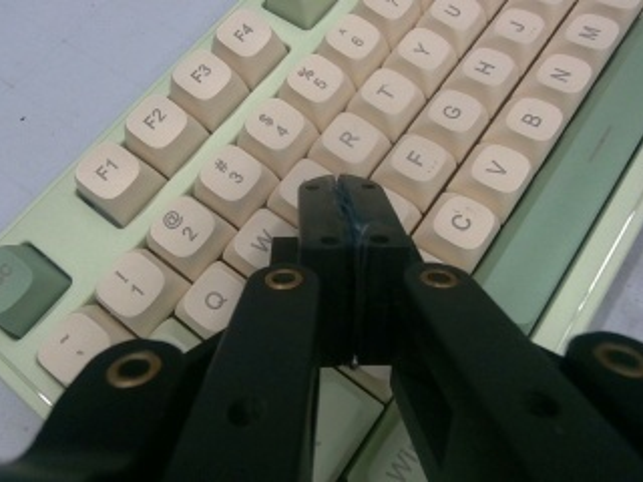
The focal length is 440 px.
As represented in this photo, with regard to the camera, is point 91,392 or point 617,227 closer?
point 91,392

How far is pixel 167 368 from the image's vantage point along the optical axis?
61 mm

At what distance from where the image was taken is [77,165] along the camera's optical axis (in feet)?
0.411

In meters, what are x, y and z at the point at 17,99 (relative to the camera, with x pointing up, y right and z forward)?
(0.059, -0.128, 0.178)

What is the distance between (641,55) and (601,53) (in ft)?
0.038

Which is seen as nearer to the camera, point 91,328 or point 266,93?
point 91,328

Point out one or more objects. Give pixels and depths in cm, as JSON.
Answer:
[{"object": "keyboard", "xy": [449, 141], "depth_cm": 12.0}]

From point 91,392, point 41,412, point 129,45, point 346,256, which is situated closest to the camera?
point 91,392

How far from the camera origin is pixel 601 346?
0.064 metres

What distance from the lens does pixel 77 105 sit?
17.4 centimetres

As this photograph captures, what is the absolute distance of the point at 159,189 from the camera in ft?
0.397

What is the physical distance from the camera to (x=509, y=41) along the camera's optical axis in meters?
0.131

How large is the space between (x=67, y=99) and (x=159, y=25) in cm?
5.1

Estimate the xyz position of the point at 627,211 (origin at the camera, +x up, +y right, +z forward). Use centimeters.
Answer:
(0.8, 8.2, 11.8)

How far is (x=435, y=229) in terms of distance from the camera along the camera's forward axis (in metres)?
0.110

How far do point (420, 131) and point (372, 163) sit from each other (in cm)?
1.7

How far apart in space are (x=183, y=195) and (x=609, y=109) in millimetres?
120

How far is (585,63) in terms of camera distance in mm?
126
